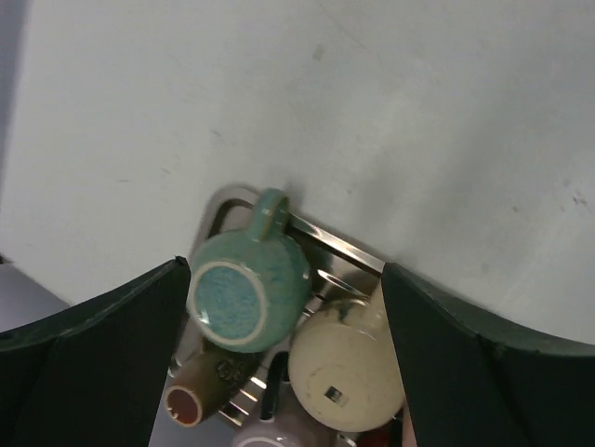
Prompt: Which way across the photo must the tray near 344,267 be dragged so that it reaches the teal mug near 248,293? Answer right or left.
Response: Left

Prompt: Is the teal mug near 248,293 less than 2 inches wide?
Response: No

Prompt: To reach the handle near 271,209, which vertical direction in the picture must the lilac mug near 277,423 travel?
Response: Up

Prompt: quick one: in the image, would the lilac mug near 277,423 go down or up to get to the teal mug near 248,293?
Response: Up

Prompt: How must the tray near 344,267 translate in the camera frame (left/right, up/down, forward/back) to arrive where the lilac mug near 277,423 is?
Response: Left 2.4 inches, then down 5.1 inches, then back 1.4 inches

